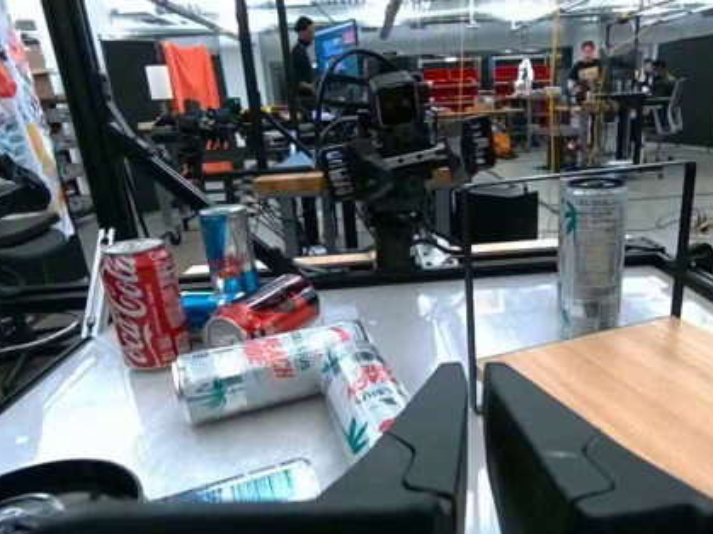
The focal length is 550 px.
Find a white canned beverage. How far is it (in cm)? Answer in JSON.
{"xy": [250, 374], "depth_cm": 42.2}
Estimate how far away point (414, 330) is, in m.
0.59
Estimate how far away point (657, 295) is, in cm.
65.0
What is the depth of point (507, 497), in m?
0.09
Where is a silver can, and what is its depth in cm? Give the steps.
Position in the image: (225, 220)
Endpoints: (206, 253), (251, 246)
Size in pixels = √((251 - 206)² + (253 - 246)²) = 46 px
Real size ≈ 5.0 cm
Distance from the camera = focal length × real size / size in pixels = 550 × 5.0 / 46 = 59.8 cm
